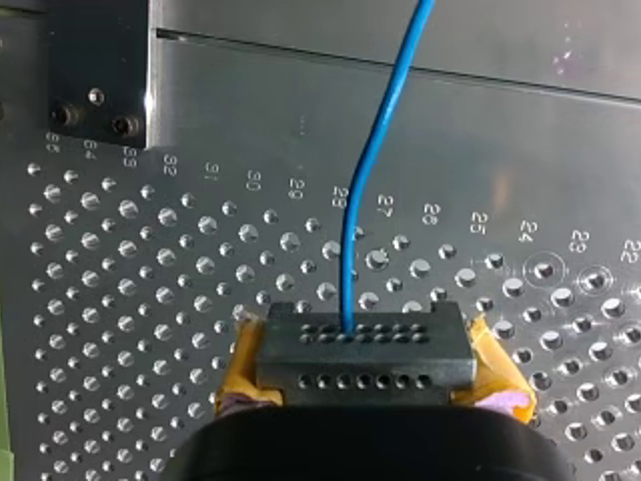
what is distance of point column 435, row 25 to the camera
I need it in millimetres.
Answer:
Approximately 232 mm
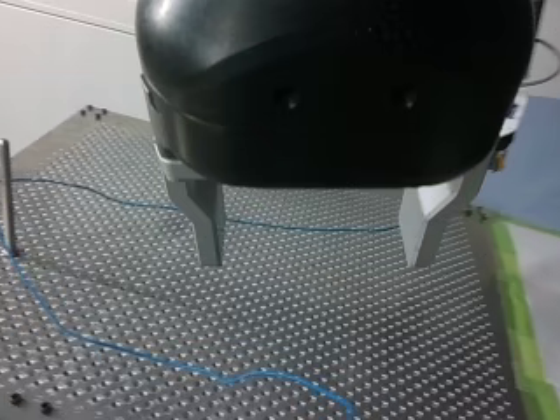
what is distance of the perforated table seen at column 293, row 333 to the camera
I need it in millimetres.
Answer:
Approximately 649 mm
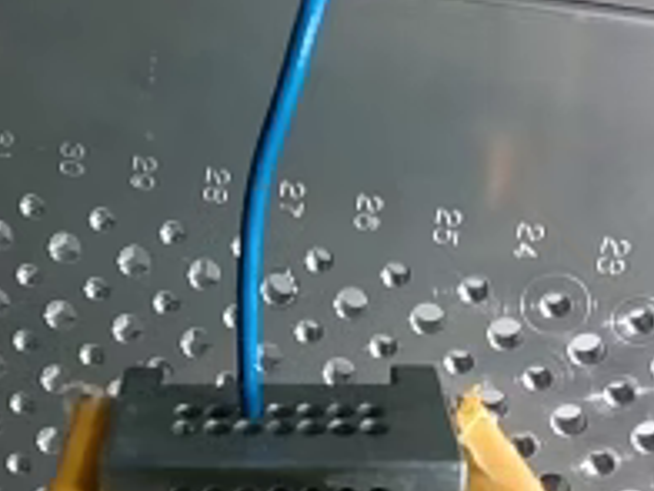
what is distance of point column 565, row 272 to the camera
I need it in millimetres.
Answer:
Approximately 253 mm
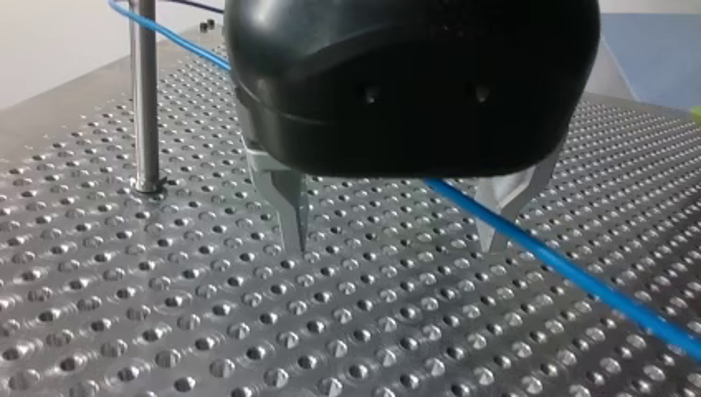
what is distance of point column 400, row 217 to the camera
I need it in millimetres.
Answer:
Approximately 306 mm
